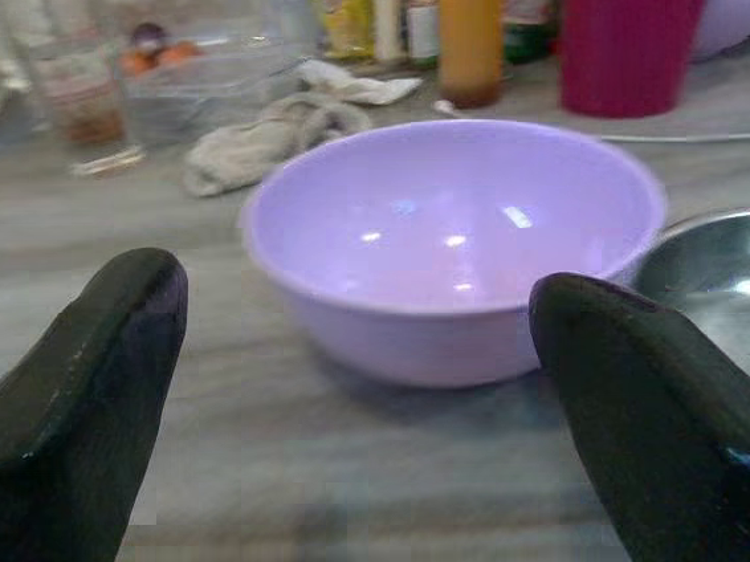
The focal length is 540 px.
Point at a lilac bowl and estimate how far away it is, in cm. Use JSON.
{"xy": [451, 243], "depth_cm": 24.2}
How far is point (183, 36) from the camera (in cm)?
58.2
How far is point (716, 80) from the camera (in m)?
0.43
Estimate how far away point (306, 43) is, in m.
0.63
